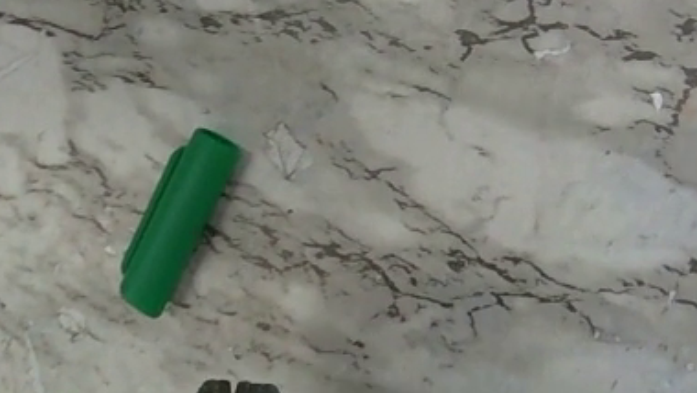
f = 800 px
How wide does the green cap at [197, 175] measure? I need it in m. roughly 0.013 m
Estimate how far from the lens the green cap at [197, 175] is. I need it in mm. roughly 168 mm
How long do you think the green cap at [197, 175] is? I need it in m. roughly 0.042 m
